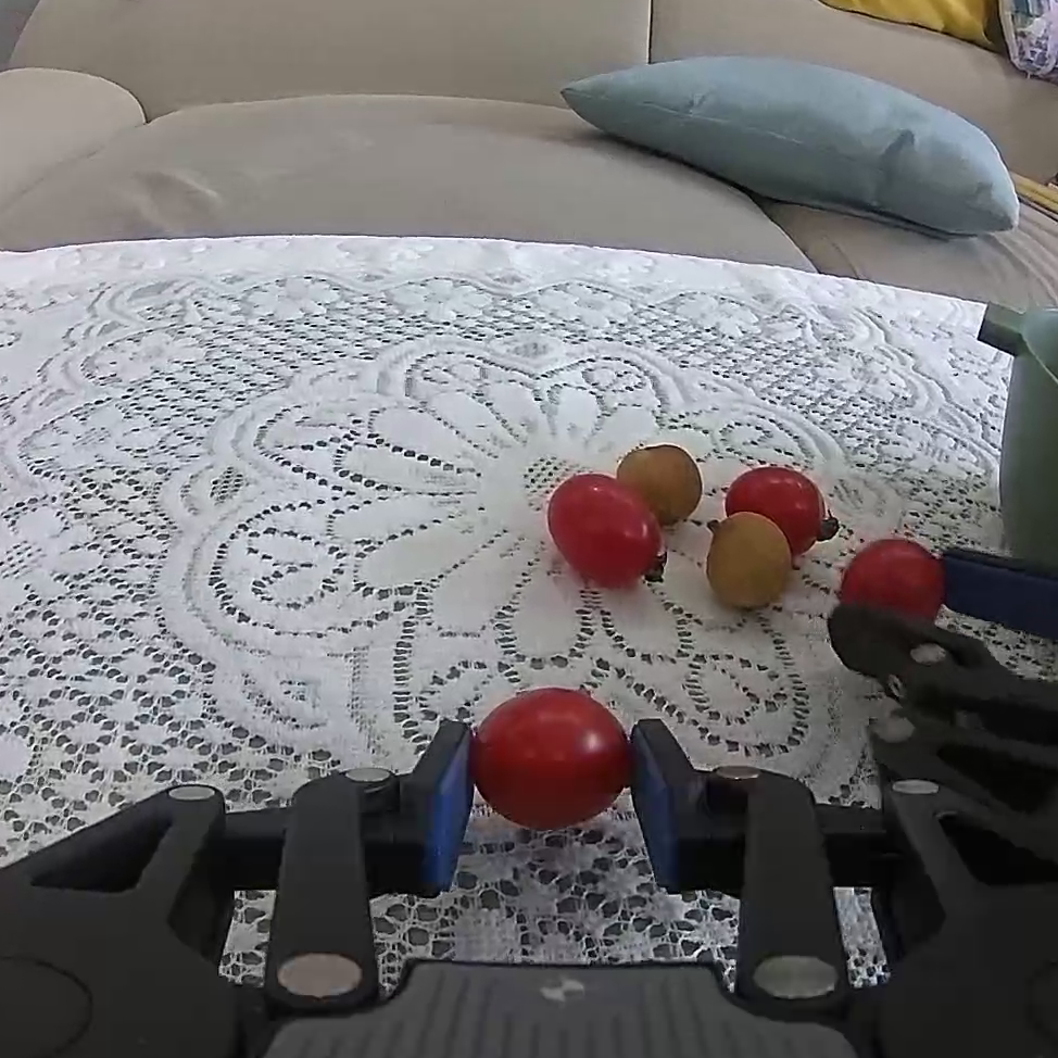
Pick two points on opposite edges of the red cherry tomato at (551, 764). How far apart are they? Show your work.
Real size ≈ 2.7 cm
Endpoints: (551, 688), (551, 830)
Size in pixels = 830 - 688 = 142 px
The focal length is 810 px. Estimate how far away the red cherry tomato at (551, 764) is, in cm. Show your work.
Depth = focal length × real size / size in pixels = 810 × 2.7 / 142 = 15.4 cm
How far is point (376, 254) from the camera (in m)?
0.446
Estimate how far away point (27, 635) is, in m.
0.190
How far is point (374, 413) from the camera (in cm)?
29.4
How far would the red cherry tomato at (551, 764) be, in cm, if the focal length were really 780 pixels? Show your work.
Depth = focal length × real size / size in pixels = 780 × 2.7 / 142 = 14.8 cm
